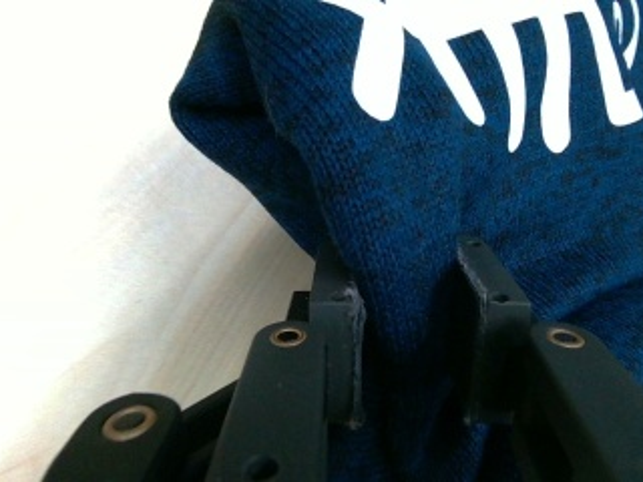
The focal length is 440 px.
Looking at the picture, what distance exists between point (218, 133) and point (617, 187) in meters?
0.133

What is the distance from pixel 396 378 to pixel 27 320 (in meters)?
0.125

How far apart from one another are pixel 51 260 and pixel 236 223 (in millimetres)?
61

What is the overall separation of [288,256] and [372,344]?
0.082 m

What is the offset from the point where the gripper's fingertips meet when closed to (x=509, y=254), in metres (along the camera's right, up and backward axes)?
(0.033, 0.004, -0.007)

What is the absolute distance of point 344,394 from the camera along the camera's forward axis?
8.0 cm

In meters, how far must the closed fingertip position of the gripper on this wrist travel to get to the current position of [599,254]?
0.070

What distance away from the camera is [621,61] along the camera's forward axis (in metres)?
0.140

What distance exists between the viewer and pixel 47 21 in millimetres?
174

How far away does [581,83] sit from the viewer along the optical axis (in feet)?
0.424

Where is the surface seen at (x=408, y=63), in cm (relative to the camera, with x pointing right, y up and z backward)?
(1.8, 3.6, -8.7)

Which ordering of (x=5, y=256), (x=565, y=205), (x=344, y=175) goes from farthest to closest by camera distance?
(x=5, y=256) → (x=565, y=205) → (x=344, y=175)

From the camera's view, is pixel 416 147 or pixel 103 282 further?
pixel 103 282

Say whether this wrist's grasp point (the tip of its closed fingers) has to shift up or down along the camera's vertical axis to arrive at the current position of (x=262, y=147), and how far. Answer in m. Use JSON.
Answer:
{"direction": "up", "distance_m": 0.029}

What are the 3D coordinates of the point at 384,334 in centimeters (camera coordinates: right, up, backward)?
(1.3, -1.9, -8.8)

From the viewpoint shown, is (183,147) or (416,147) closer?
(416,147)

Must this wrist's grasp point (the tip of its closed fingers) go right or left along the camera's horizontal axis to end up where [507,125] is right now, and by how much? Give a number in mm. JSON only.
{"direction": "right", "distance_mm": 29}

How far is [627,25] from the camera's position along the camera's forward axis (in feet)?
0.469

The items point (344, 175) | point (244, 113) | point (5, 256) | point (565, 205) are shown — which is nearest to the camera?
point (344, 175)

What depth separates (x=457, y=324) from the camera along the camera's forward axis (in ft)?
0.285

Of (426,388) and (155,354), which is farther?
(155,354)

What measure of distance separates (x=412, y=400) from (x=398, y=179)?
4.7 cm

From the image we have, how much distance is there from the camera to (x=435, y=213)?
88mm

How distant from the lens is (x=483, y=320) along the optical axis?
7.4cm

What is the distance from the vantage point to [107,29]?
17.7 cm

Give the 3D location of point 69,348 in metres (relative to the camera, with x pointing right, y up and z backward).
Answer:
(-0.082, -0.035, -0.150)

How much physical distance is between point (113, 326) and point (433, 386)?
112 mm
